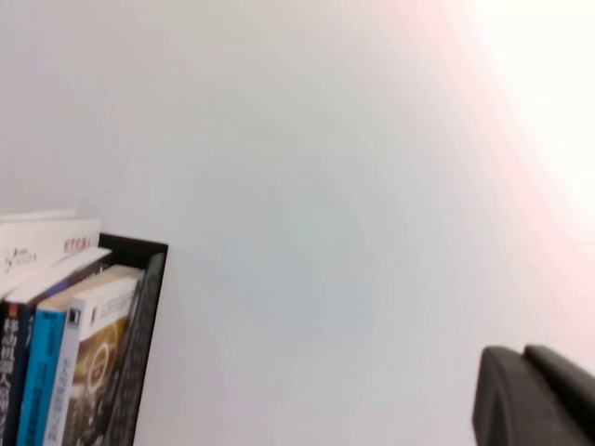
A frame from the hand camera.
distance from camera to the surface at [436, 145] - 0.554 metres
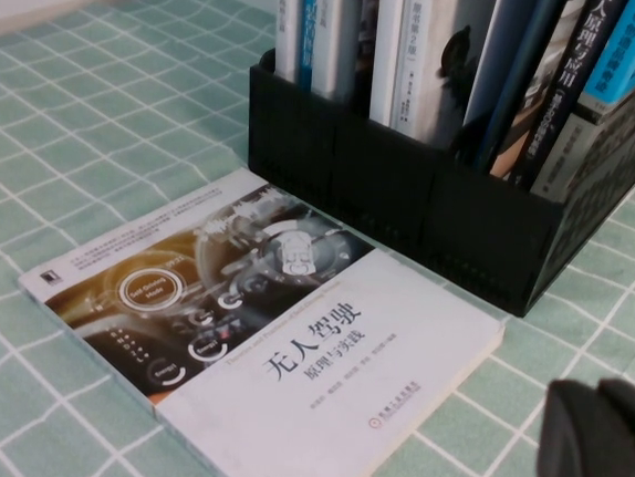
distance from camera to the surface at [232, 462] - 0.331 metres
